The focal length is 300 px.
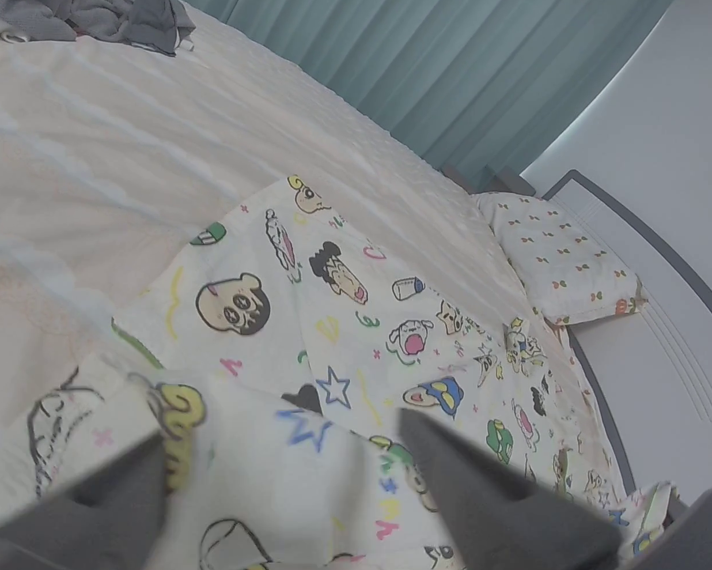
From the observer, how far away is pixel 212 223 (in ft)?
0.62

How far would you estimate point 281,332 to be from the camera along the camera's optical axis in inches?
6.55

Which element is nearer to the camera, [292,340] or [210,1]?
[292,340]

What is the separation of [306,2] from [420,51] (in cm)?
55.5

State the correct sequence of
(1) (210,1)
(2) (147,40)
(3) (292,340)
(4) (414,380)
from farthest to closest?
(1) (210,1), (2) (147,40), (4) (414,380), (3) (292,340)

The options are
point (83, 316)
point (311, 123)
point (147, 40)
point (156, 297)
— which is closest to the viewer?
point (83, 316)

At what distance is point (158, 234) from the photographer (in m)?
0.15

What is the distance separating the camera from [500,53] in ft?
3.71

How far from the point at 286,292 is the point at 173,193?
4.32 inches

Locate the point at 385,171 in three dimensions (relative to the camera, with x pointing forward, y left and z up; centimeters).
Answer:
(55.7, -6.2, 21.7)

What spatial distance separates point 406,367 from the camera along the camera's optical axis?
9.56 inches

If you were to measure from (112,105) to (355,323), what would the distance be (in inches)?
11.60

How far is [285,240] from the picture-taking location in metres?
0.22

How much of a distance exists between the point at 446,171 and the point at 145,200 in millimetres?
1588

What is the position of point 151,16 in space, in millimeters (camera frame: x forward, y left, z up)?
(284, 300, 422)

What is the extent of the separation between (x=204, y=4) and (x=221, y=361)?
1624 millimetres

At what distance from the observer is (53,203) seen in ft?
0.36

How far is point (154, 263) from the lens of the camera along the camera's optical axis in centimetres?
14.0

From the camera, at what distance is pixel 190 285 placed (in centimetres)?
14.5

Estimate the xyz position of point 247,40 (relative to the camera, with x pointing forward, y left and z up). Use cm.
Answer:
(77.9, 33.7, 83.8)

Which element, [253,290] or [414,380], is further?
[414,380]

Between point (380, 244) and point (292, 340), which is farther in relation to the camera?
point (380, 244)

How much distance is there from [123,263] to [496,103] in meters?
1.69
